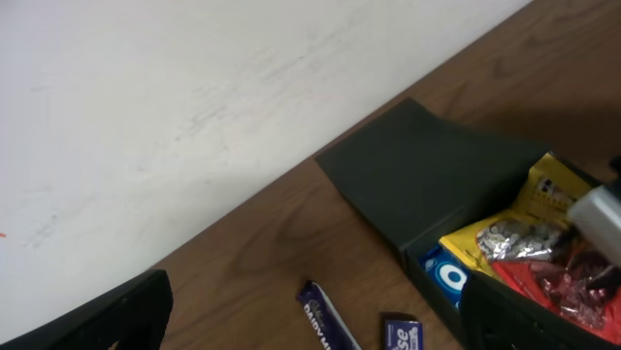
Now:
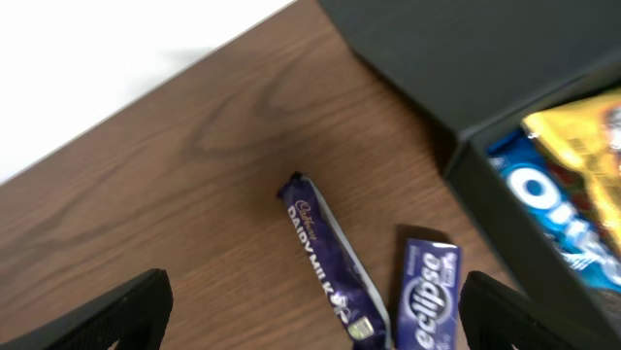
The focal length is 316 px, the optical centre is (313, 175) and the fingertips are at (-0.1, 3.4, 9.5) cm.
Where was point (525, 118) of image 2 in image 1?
[438, 237]
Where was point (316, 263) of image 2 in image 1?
[326, 344]
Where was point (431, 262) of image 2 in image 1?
[402, 335]
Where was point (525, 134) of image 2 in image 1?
[442, 246]
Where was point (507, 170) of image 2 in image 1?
[437, 267]
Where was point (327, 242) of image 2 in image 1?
[332, 328]
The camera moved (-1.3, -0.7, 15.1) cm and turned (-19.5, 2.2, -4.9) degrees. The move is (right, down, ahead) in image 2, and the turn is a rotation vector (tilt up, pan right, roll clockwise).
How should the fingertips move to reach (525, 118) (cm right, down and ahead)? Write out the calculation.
In image 1: (438, 237)
Lens distortion: small
With the camera's turn undone = (438, 237) rotated by (19.5, -2.2, 4.9) degrees = (422, 138)
Parallax in x = 422 − 525 = -103 px
Pixels from centre = 422 − 313 = 109 px
Depth = (focal length × move right − pixels from centre × move ahead) ÷ parallax = (316 × (-1.3) − 109 × 15.1) ÷ (-103) = (-410.8 − 1645.9) ÷ (-103) = -2056.7 ÷ (-103) = 20.0 cm
Right of the camera ≈ 13.6 cm
Down from the camera ≈ -3.7 cm
Offset = (right, down, depth) − fingertips = (13.6, -3.7, 20.0) − (-0.1, 3.4, 9.5) = (13.7, -7.1, 10.5) cm
Would closing now pinch that exact spot? no
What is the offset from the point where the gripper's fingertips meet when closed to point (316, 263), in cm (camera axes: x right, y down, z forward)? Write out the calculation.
In image 1: (326, 344)
Lens distortion: small
With the camera's turn undone = (326, 344) rotated by (19.5, -2.2, 4.9) degrees = (304, 223)
Parallax in y = 223 − 263 = -40 px
Pixels from centre = 223 − 175 = 48 px
Depth = (focal length × move down − pixels from centre × move ahead) ÷ parallax = (316 × (-0.7) − 48 × 15.1) ÷ (-40) = (-221.2 − 724.8) ÷ (-40) = -946 ÷ (-40) = 23.6 cm
Right of the camera = (x − centre x) × depth ÷ focal length = (316 − 313) × 23.6 ÷ 316 = 0.2 cm
Down from the camera = (y − centre y) × depth ÷ focal length = (263 − 175) × 23.6 ÷ 316 = 6.6 cm
Offset = (right, down, depth) − fingertips = (0.2, 6.6, 23.6) − (-0.1, 3.4, 9.5) = (0.3, 3.2, 14.1) cm
Would closing now pinch that exact spot? no
